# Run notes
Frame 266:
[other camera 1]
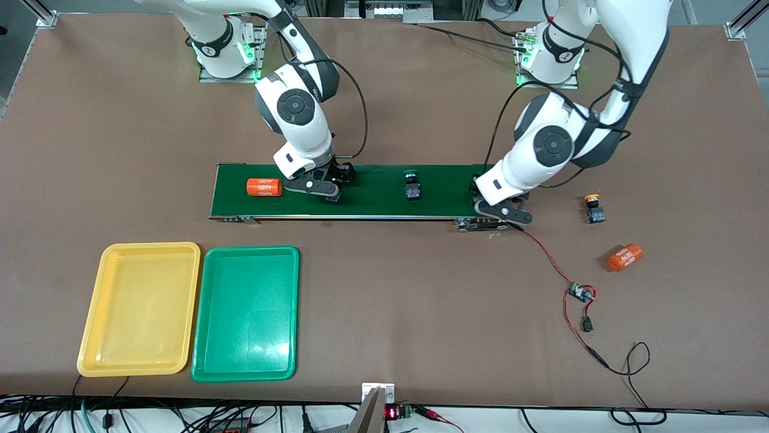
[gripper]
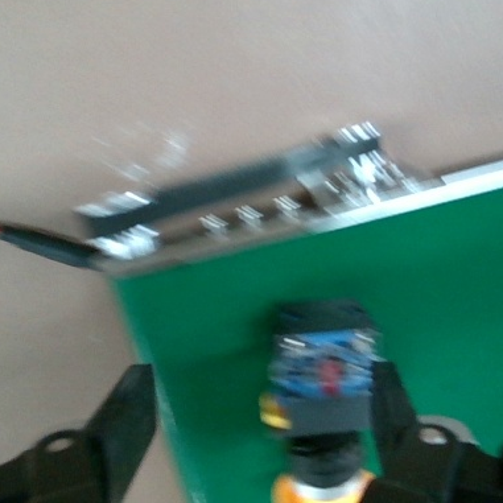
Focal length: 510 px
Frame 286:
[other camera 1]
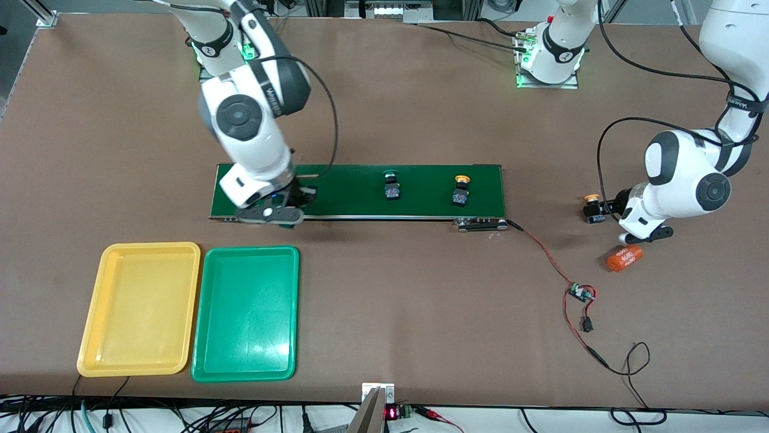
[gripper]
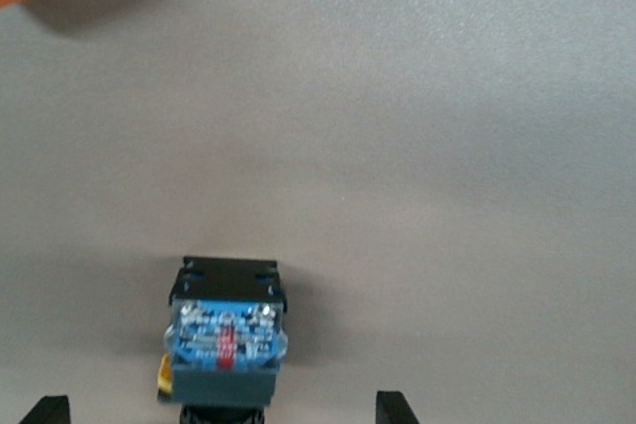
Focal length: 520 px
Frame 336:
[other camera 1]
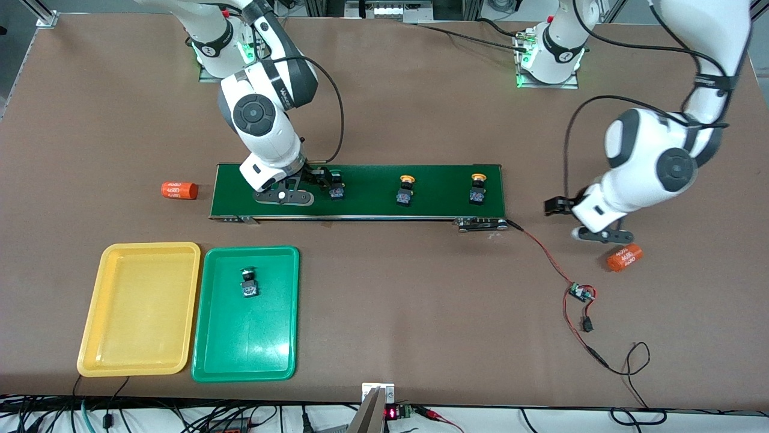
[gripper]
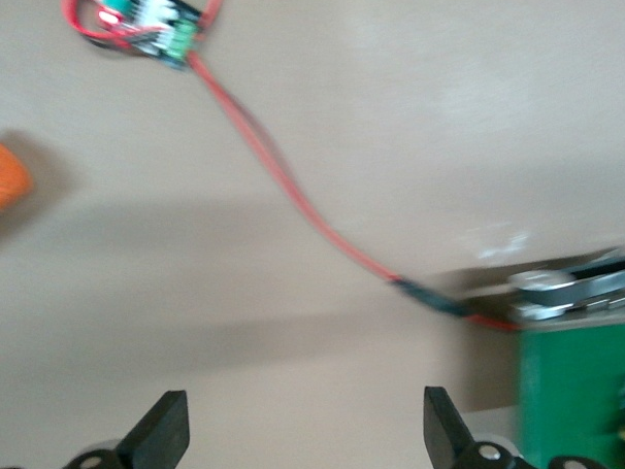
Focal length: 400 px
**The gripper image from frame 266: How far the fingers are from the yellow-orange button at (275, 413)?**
approximately 0.025 m

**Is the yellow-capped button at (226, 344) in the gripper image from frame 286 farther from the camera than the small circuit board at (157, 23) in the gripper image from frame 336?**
no

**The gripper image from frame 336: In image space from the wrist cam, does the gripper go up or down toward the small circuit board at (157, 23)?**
up

